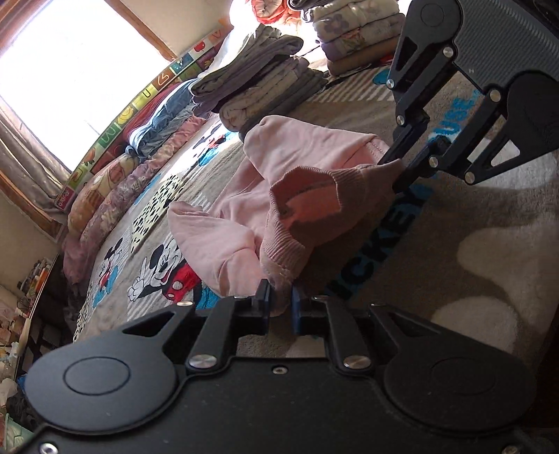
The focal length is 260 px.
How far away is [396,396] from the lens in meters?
0.04

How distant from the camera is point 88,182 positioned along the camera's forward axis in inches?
50.03

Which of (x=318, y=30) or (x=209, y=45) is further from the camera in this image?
(x=209, y=45)

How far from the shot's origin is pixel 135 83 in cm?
137.8

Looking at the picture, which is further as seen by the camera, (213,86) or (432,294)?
(213,86)

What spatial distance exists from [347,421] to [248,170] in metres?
0.39

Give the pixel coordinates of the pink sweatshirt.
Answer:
(300, 181)

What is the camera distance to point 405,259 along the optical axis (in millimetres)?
201

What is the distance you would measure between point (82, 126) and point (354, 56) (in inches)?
67.59

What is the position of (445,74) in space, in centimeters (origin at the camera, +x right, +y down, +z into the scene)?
(9.5, -8.8, 11.0)

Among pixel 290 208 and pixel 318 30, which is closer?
pixel 290 208

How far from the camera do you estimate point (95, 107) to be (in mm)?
1286

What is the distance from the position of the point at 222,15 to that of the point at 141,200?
1547 millimetres

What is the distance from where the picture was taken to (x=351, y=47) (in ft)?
1.53

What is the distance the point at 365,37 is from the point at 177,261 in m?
0.60

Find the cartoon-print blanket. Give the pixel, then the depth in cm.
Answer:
[471,223], 17.8 cm

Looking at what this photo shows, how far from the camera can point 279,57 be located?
1.649ft

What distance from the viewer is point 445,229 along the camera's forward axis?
192mm

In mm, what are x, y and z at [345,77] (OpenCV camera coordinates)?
(145, -332, 506)
